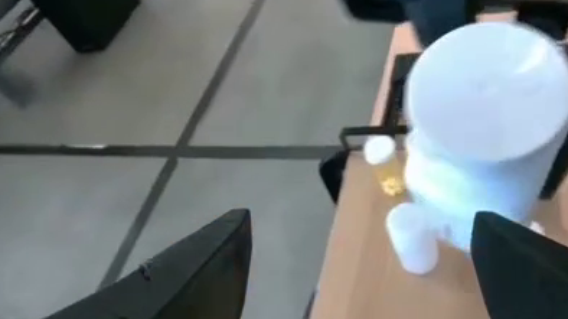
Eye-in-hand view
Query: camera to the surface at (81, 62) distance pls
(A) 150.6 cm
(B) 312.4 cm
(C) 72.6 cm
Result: B
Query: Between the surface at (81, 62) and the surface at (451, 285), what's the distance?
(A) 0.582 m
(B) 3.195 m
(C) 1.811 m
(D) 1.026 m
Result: B
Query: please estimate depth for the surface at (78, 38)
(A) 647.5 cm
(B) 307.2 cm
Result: B
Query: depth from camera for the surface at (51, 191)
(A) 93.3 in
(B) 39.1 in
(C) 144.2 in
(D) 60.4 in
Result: A
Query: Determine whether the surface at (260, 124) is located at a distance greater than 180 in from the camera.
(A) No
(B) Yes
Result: A
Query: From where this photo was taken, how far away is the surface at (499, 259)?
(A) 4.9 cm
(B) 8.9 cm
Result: B
